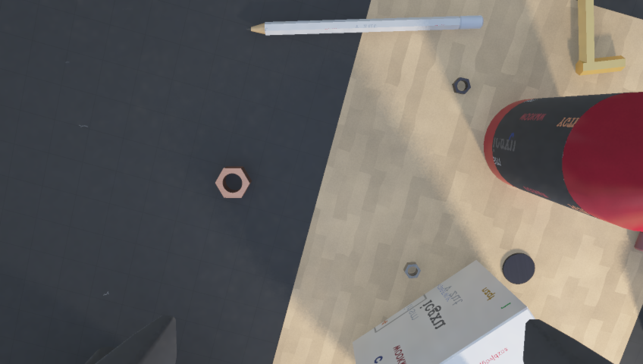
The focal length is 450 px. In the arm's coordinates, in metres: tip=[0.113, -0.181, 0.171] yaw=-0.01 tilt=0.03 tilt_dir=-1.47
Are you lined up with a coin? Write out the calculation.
Coin: pixel (518, 268)
Spot straight below the gripper: (331, 209)
Error right in the image ≈ 0.128 m
Error up in the image ≈ -0.040 m
Image right, in the arm's axes = (cos(yaw), sin(yaw)) = (cos(-0.01), sin(-0.01)) = (1.000, -0.010)
Image up, in the arm's axes = (-sin(yaw), cos(yaw)) = (0.010, 1.000)
Move = error right × image right + error up × image up = 0.128 × (1.000, -0.010) + (-0.040) × (0.010, 1.000) = (0.128, -0.041) m
Goal = tip + move = (0.113, -0.181) + (0.128, -0.041) = (0.241, -0.222) m
Distance to move = √(0.128² + (-0.041)²) = 0.134 m
Lined up (within 0.02 m)? 0.134 ≥ 0.02, so no
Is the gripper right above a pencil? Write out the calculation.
Pencil: pixel (369, 25)
Spot straight below the gripper: (331, 209)
Error right in the image ≈ 0.021 m
Error up in the image ≈ 0.117 m
Image right, in the arm's axes = (cos(yaw), sin(yaw)) = (cos(-0.01), sin(-0.01)) = (1.000, -0.010)
Image up, in the arm's axes = (-sin(yaw), cos(yaw)) = (0.010, 1.000)
Move = error right × image right + error up × image up = 0.021 × (1.000, -0.010) + 0.117 × (0.010, 1.000) = (0.022, 0.117) m
Goal = tip + move = (0.113, -0.181) + (0.022, 0.117) = (0.135, -0.064) m
Distance to move = √(0.022² + 0.117²) = 0.119 m
Lined up (within 0.02 m)? 0.119 ≥ 0.02, so no
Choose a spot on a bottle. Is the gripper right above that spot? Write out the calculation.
Bottle: pixel (574, 152)
Spot straight below the gripper: (331, 209)
Error right in the image ≈ 0.100 m
Error up in the image ≈ 0.048 m
Image right, in the arm's axes = (cos(yaw), sin(yaw)) = (cos(-0.01), sin(-0.01)) = (1.000, -0.010)
Image up, in the arm's axes = (-sin(yaw), cos(yaw)) = (0.010, 1.000)
Move = error right × image right + error up × image up = 0.100 × (1.000, -0.010) + 0.048 × (0.010, 1.000) = (0.100, 0.047) m
Goal = tip + move = (0.113, -0.181) + (0.100, 0.047) = (0.213, -0.134) m
Distance to move = √(0.100² + 0.047²) = 0.110 m
Lined up (within 0.02 m)? 0.110 ≥ 0.02, so no
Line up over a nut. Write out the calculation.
Nut: pixel (224, 186)
Spot straight below the gripper: (331, 209)
Error right in the image ≈ -0.070 m
Error up in the image ≈ 0.015 m
Image right, in the arm's axes = (cos(yaw), sin(yaw)) = (cos(-0.01), sin(-0.01)) = (1.000, -0.010)
Image up, in the arm's axes = (-sin(yaw), cos(yaw)) = (0.010, 1.000)
Move = error right × image right + error up × image up = -0.070 × (1.000, -0.010) + 0.015 × (0.010, 1.000) = (-0.070, 0.016) m
Goal = tip + move = (0.113, -0.181) + (-0.070, 0.016) = (0.043, -0.165) m
Distance to move = √((-0.070)² + 0.016²) = 0.072 m
Lined up already (within 0.02 m)? 0.072 ≥ 0.02, so no
